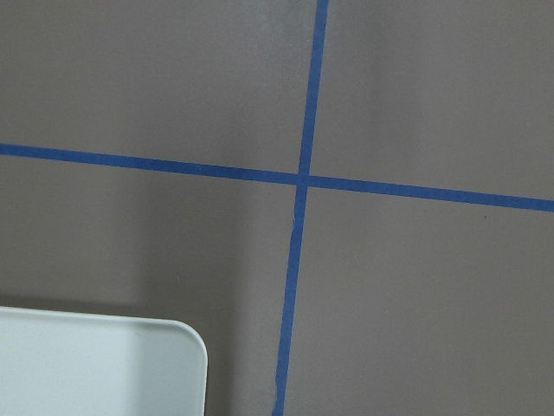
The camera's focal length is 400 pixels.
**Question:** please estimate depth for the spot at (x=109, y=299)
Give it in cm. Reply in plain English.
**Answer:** 35.8 centimetres.

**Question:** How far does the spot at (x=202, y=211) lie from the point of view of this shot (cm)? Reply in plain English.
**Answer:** About 35.8 centimetres.

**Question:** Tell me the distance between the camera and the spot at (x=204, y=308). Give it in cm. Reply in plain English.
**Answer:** 35.7 centimetres, roughly.

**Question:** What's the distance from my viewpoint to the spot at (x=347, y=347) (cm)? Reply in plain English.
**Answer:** About 35.6 centimetres from the camera.

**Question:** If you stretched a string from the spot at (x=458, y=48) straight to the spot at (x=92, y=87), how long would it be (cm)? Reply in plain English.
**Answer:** They're about 33.0 centimetres apart.

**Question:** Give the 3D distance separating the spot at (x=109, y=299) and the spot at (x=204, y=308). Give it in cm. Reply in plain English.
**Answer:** It comes to 8.6 centimetres.

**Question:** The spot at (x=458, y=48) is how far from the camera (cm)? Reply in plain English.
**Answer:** Its depth is about 35.6 centimetres.

